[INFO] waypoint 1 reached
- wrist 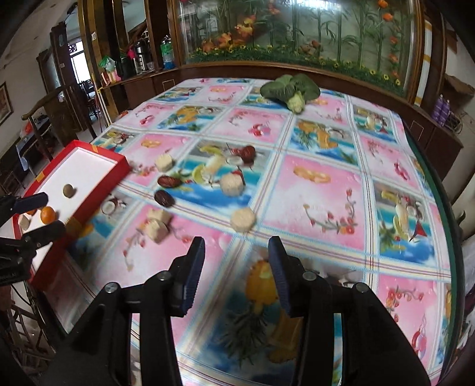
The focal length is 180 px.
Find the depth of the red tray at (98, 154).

29cm

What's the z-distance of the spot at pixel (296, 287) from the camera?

7cm

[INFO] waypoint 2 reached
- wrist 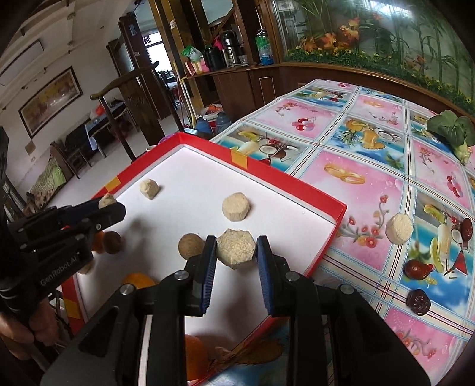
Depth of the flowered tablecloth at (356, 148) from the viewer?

22cm

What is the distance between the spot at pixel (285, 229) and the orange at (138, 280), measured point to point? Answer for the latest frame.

13cm

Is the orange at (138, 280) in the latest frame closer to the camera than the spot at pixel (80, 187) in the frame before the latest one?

yes

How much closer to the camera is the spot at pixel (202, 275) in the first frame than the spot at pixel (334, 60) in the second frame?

65cm

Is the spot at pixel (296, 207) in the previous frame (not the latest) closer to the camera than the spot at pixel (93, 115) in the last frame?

yes

